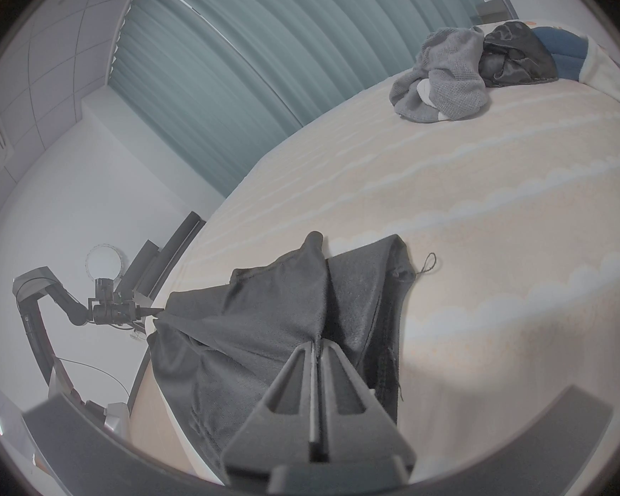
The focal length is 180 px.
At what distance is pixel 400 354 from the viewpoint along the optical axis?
87mm

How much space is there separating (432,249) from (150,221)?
8.653 feet

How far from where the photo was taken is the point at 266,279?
0.655ft

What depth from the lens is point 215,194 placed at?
236.2 cm

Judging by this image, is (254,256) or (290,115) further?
(290,115)

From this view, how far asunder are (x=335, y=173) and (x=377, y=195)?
11.8 centimetres

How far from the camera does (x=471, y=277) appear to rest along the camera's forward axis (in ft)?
0.275

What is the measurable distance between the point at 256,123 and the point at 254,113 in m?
0.098

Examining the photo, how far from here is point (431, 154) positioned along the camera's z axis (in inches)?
6.45

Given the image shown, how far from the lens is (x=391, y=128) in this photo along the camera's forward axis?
10.18 inches

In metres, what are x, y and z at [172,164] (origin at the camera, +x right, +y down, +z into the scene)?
(-1.775, -1.073, 1.904)

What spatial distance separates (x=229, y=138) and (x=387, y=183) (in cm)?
205.8

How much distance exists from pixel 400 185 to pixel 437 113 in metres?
0.154

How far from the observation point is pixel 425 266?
10.6cm

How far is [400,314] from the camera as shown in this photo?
0.323 feet

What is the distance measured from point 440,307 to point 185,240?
8.252 feet

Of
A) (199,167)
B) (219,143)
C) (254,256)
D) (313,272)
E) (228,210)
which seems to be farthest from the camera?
(199,167)

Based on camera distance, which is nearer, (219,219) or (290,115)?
(219,219)

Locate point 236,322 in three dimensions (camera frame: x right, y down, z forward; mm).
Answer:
(-75, 76, 171)

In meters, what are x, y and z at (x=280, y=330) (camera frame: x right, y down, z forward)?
(-0.023, 0.063, 0.133)

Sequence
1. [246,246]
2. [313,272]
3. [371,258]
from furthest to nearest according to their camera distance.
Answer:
1. [246,246]
2. [313,272]
3. [371,258]

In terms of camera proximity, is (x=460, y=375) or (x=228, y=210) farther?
(x=228, y=210)

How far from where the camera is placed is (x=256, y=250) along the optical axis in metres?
0.281
